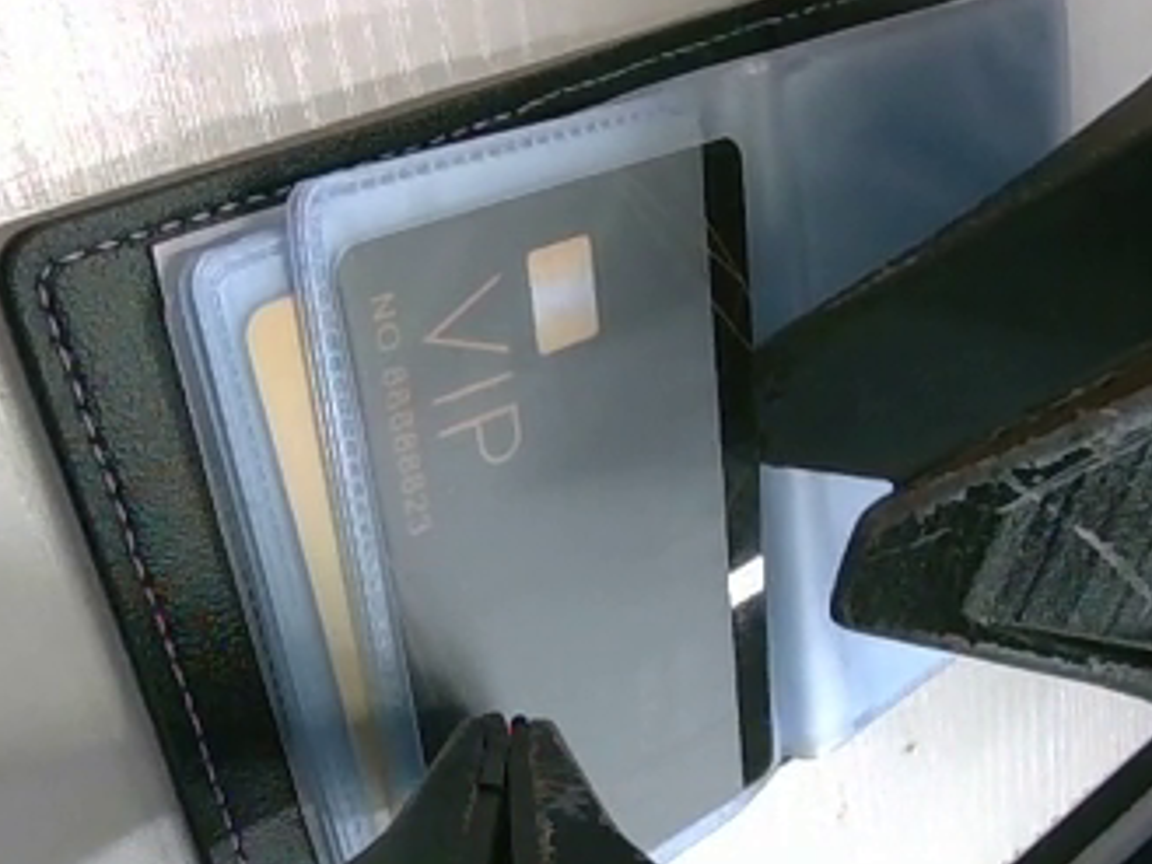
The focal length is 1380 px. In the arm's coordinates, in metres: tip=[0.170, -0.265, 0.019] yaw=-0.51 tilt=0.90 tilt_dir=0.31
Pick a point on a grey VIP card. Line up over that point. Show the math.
Grey VIP card: at (551, 341)
Spot straight below the gripper: (429, 714)
Gap right in the picture ≈ 0.011 m
Gap up in the picture ≈ 0.043 m
Picture right, in the arm's axes = (cos(yaw), sin(yaw)) = (cos(-0.51), sin(-0.51)) = (0.873, -0.488)
Picture up, in the arm's axes = (-sin(yaw), cos(yaw)) = (0.488, 0.873)
Move = gap right × picture right + gap up × picture up = 0.011 × (0.873, -0.488) + 0.043 × (0.488, 0.873) = (0.031, 0.032) m
Target = tip + move = (0.170, -0.265) + (0.031, 0.032) = (0.201, -0.233) m
Distance to move = √(0.031² + 0.032²) = 0.045 m
Lined up before moving (within 0.02 m)? 0.045 ≥ 0.02, so no
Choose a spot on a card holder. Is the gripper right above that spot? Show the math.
Card holder: at (82, 288)
Spot straight below the gripper: (429, 714)
Gap right in the picture ≈ -0.039 m
Gap up in the picture ≈ 0.051 m
Picture right, in the arm's axes = (cos(yaw), sin(yaw)) = (cos(-0.51), sin(-0.51)) = (0.873, -0.488)
Picture up, in the arm's axes = (-sin(yaw), cos(yaw)) = (0.488, 0.873)
Move = gap right × picture right + gap up × picture up = -0.039 × (0.873, -0.488) + 0.051 × (0.488, 0.873) = (-0.009, 0.064) m
Target = tip + move = (0.170, -0.265) + (-0.009, 0.064) = (0.161, -0.201) m
Distance to move = √((-0.009)² + 0.064²) = 0.065 m
Lined up (within 0.02 m)? 0.065 ≥ 0.02, so no
